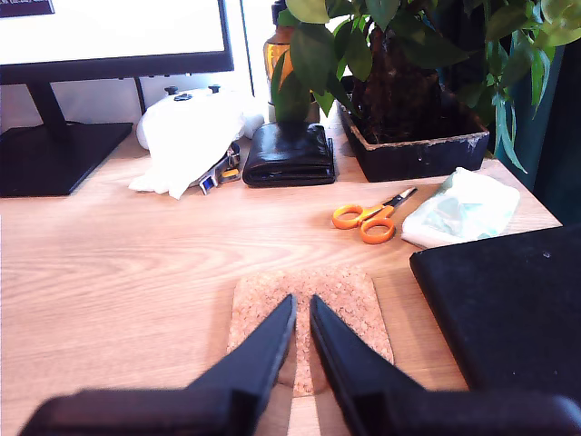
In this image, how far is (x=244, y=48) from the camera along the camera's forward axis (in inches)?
22.20

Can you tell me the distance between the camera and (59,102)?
58.8cm

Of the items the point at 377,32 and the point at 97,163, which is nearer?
the point at 377,32

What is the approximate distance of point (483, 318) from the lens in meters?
0.241

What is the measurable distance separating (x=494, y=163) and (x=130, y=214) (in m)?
0.373

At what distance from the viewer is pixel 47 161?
1.644ft

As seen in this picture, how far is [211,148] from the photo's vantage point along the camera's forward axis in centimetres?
43.5

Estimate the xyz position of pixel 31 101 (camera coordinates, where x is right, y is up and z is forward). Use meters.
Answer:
(-0.374, 0.165, 0.587)

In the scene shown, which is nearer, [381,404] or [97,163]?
[381,404]

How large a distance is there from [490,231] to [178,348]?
0.239 metres

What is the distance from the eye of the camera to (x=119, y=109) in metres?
0.601

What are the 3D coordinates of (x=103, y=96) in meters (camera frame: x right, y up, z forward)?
(-0.274, 0.172, 0.590)

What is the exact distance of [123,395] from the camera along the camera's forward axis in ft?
0.185

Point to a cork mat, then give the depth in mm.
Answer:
[359, 304], 282 mm

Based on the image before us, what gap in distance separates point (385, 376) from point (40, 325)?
0.294 metres

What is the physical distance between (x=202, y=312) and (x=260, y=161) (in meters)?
0.184

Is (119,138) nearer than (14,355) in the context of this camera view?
No

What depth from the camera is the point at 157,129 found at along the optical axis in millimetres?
450
